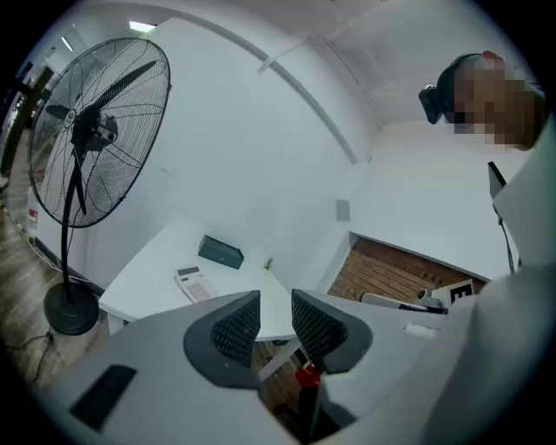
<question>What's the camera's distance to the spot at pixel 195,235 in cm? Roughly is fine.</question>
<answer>73</answer>
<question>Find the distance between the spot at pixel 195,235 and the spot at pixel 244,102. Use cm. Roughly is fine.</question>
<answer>93</answer>
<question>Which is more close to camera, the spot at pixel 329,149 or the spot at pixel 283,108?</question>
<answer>spot at pixel 283,108</answer>
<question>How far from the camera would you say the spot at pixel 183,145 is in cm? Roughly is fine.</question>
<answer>60</answer>
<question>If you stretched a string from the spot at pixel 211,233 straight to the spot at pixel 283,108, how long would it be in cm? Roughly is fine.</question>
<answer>106</answer>
